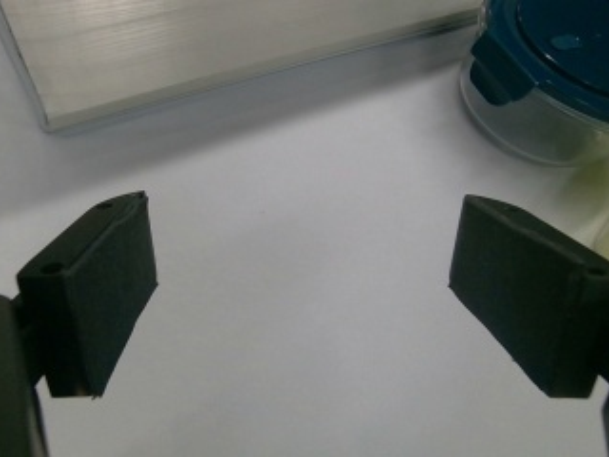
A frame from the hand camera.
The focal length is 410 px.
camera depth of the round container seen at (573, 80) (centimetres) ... 25.4
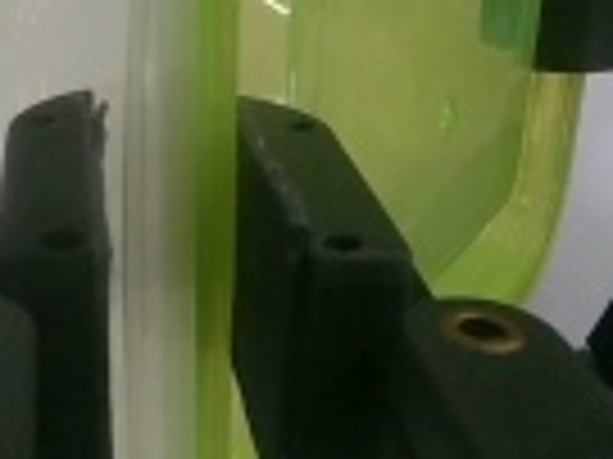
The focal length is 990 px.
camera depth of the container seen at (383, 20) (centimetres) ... 19.9
